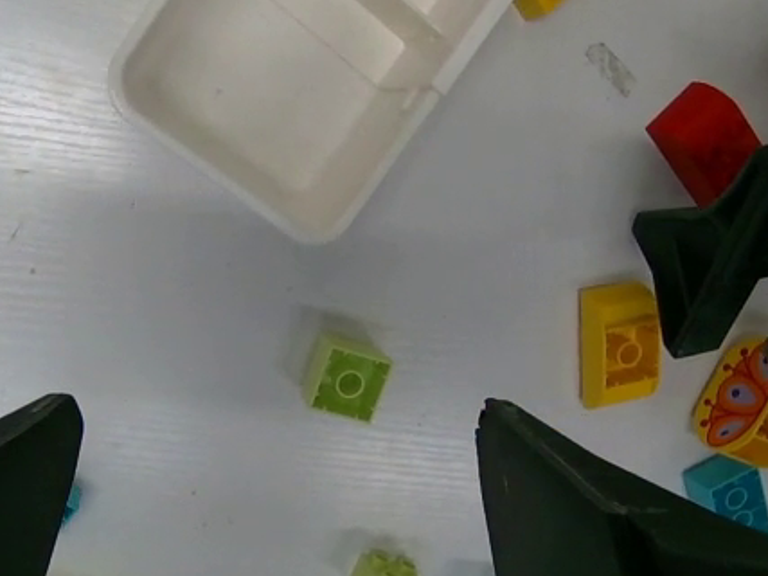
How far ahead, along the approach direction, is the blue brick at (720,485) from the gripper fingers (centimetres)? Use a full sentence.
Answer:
In the pointing direction, the distance still to close between the jaws and the blue brick at (720,485) is 9.8 centimetres.
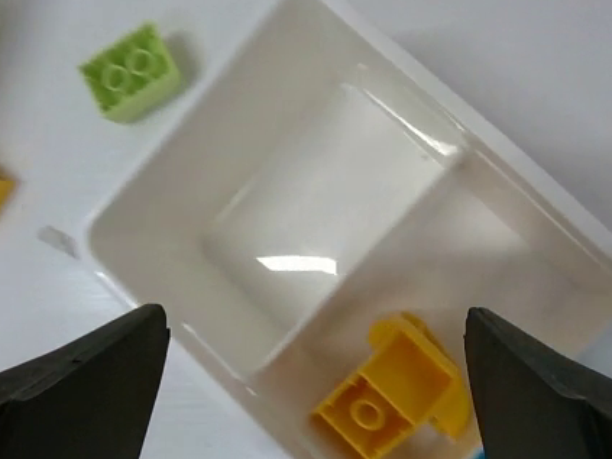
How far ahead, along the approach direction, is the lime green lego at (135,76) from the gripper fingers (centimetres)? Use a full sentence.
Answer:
In the pointing direction, the distance still to close between the jaws and the lime green lego at (135,76) is 17.9 centimetres.
